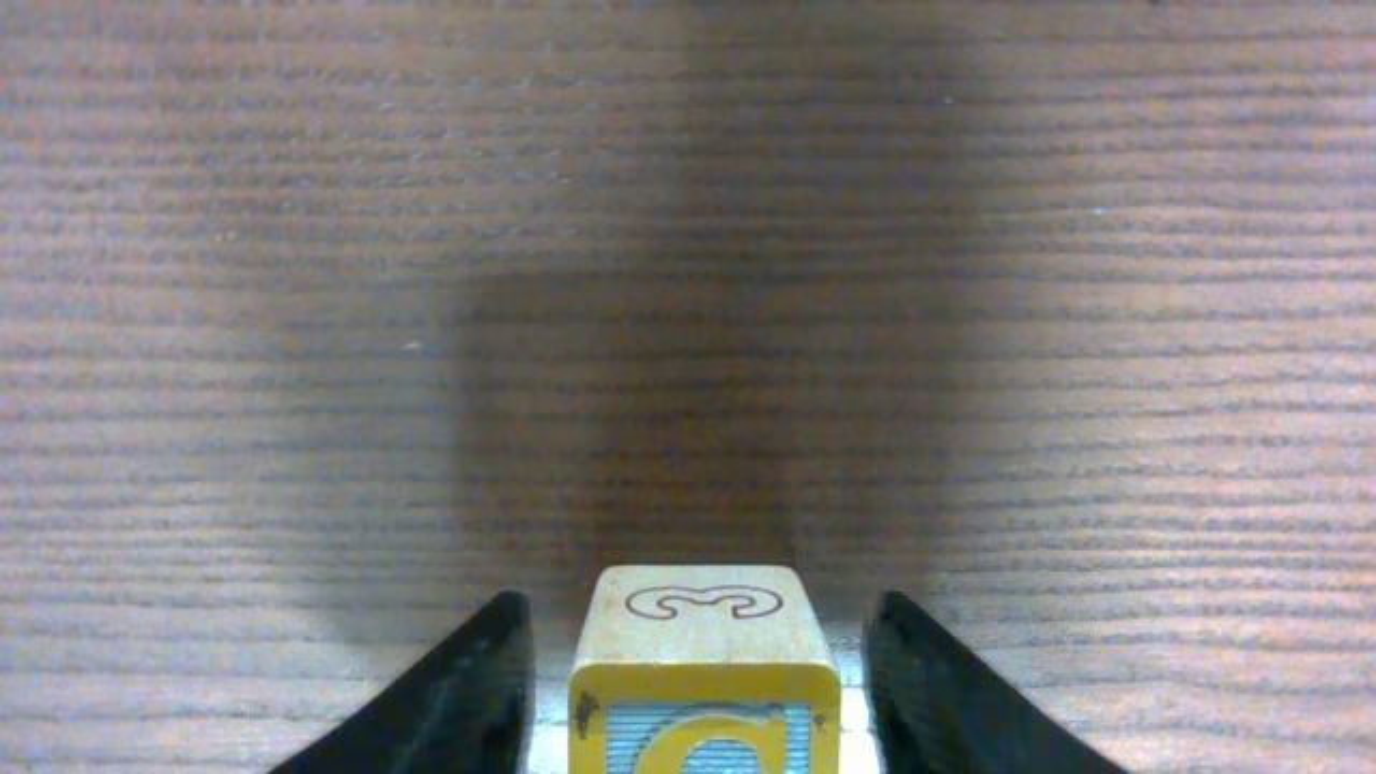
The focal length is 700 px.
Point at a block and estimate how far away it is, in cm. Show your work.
Pixel: (704, 689)
Edges: (575, 669), (835, 669)
Span in the image = 835 - 575 = 260 px
Actual span ~ 2.8 cm
Distance = focal length * actual span / span in the image = 700 * 2.8 / 260 = 7.5 cm
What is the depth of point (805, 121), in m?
0.10
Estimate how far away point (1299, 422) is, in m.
0.10
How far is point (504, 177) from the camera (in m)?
0.10
